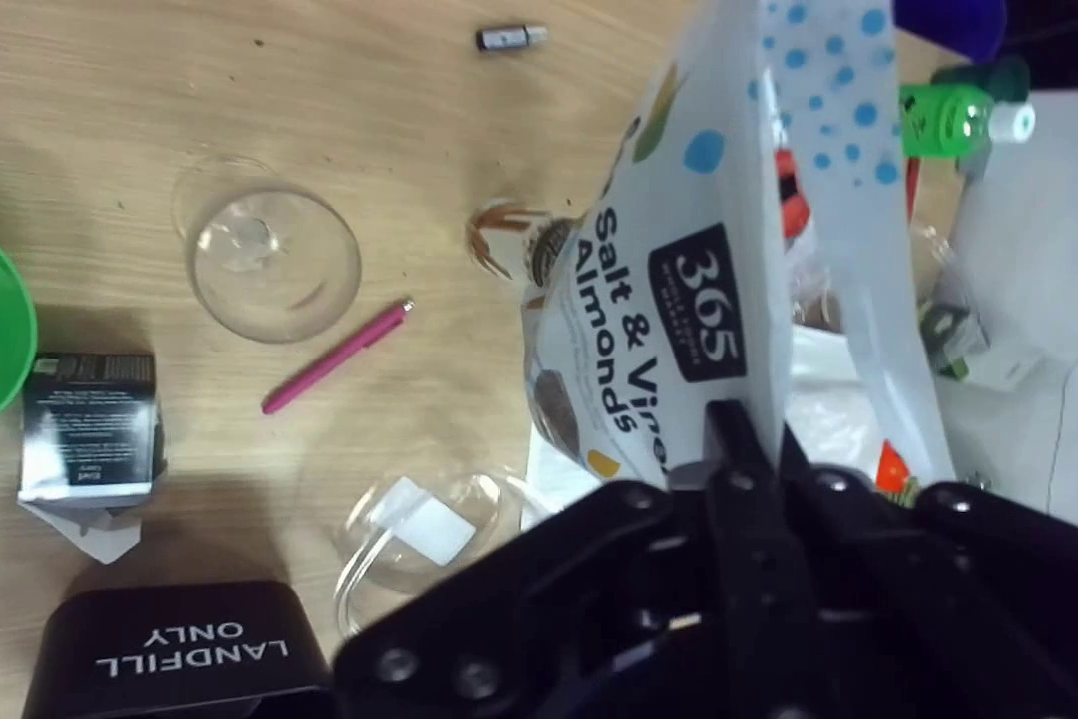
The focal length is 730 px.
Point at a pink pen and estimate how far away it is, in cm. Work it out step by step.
Position in the image: (388, 321)
Opposite edges: (262, 409), (413, 302)
Size in pixels = √((413 − 262)² + (409 − 302)²) = 185 px
True size ≈ 14.0 cm
Depth = focal length × true size ÷ size in pixels = 730 × 14.0 ÷ 185 = 55.2 cm
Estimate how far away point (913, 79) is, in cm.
81.4
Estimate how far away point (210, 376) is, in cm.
53.9
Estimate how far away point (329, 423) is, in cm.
59.3
